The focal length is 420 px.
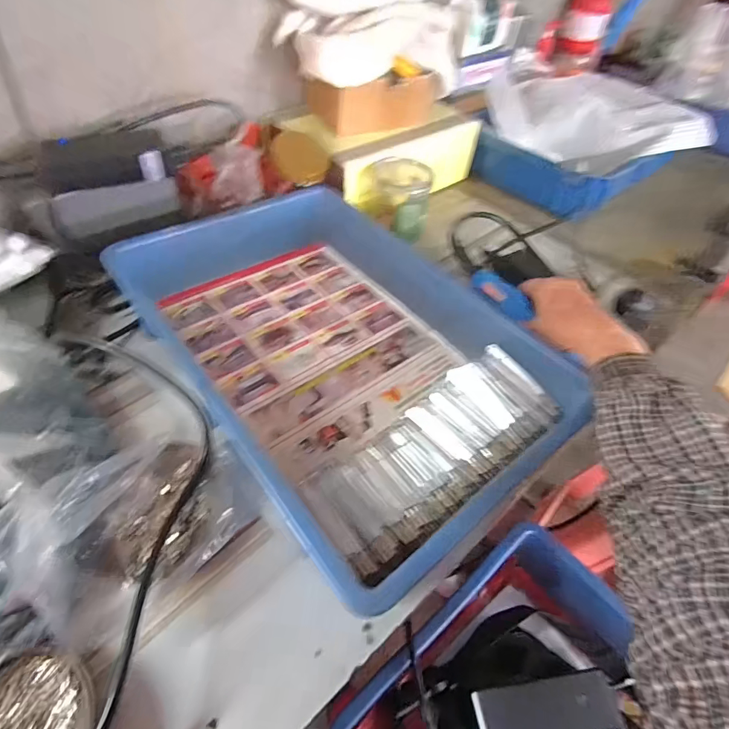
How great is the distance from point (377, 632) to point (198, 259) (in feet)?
1.444

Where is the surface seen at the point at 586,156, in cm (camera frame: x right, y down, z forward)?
(35.1, -32.8, 69.8)

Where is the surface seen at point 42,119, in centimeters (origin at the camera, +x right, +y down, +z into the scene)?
(-34.9, -26.3, 45.8)

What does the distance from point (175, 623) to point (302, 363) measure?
25.9 cm

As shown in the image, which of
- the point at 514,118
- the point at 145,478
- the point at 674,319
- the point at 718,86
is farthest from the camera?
the point at 718,86

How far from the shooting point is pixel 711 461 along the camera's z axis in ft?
0.912

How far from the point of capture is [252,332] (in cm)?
47.9

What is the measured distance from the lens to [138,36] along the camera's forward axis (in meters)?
0.515

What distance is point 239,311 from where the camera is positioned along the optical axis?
19.65 inches

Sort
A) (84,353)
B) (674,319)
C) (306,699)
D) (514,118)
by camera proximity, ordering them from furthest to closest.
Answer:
(514,118), (674,319), (84,353), (306,699)

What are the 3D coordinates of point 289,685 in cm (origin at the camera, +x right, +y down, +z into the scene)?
(-5.2, 21.9, 27.4)

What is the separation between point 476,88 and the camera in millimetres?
769

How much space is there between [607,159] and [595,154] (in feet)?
0.074

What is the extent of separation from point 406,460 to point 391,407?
6.9 cm

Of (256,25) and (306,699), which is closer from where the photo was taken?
(306,699)

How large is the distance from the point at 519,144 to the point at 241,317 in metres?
0.558

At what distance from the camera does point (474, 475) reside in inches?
14.28

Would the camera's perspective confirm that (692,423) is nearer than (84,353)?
Yes

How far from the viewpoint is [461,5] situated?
2.297 ft

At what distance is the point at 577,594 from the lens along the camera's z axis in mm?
431

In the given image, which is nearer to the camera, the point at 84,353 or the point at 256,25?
the point at 84,353

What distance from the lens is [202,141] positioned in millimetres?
607

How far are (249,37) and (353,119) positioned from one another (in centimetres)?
18.5
